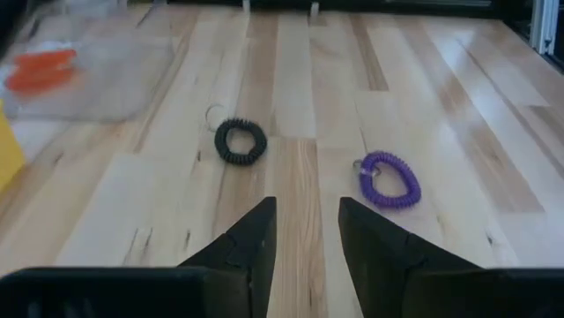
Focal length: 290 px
[request] What distance separates the spot at (466, 103) from the camera?
[reply] 12.2 in.
[request] Report the point-to-point distance between the spot at (493, 228) and the spot at (94, 74).
[reply] 16.1 in.
[request] Out of the spot at (530, 22) and the spot at (493, 228), which one is the farther away?
[reply] The spot at (530, 22).
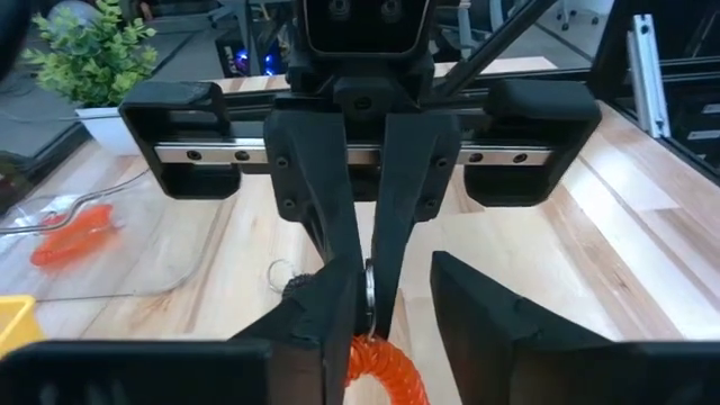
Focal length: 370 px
[request] What distance separates the spot at (338, 253) from the camera?
[reply] 4.6 in.
[request] Report the point-to-point distance between the spot at (353, 136) and the spot at (246, 137).
[reply] 1.8 in.
[request] Out of the spot at (493, 263) and the spot at (489, 289), which one is the farther away?
[reply] The spot at (493, 263).
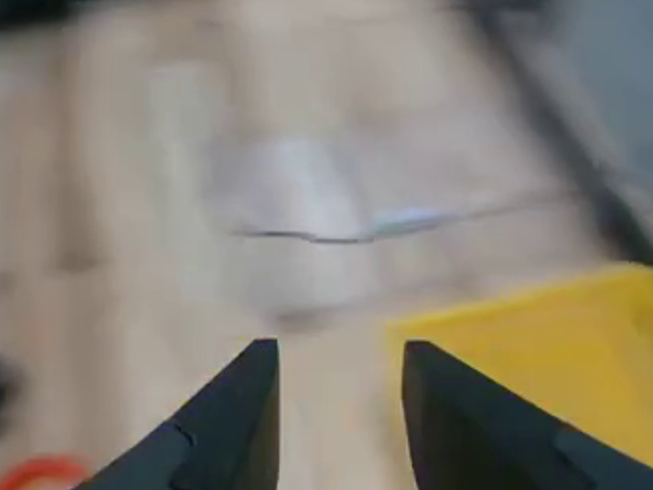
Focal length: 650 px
[request] What distance separates the spot at (195, 183) from the camera?
[reply] 18.2 in.
[request] Report the point-to-point distance between the spot at (179, 183) and the spot at (195, 183).
[reply] 0.5 in.
[request] Out of the spot at (220, 157) and the spot at (79, 458), which one is the farther away?
[reply] The spot at (220, 157).
